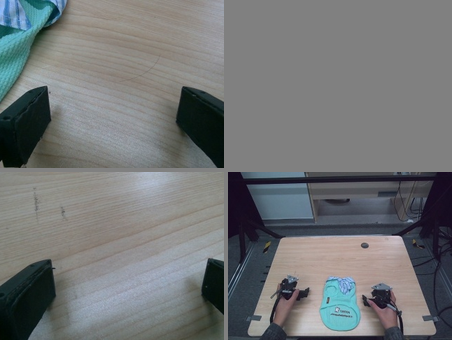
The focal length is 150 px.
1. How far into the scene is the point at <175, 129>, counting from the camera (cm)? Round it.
10
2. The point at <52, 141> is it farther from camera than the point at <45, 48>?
no
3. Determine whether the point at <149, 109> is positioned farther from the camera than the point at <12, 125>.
yes
